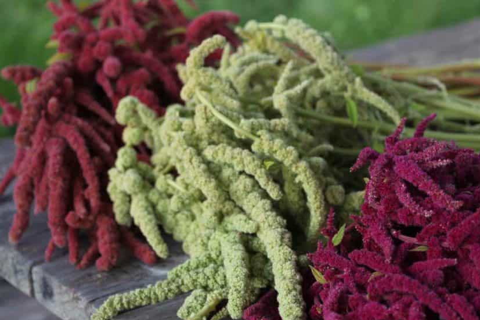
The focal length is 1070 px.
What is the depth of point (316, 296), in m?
1.413
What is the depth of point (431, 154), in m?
1.375
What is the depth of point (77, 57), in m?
1.830
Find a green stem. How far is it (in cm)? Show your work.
Location: (223, 117)
Endpoints: (194, 93), (255, 140)
Apparent size = √((255 − 194)² + (140 − 93)²) = 77 px
True size ≈ 10.9 cm
Distance from the camera = focal length × true size / apparent size = 1070 × 10.9 / 77 = 151.5 cm
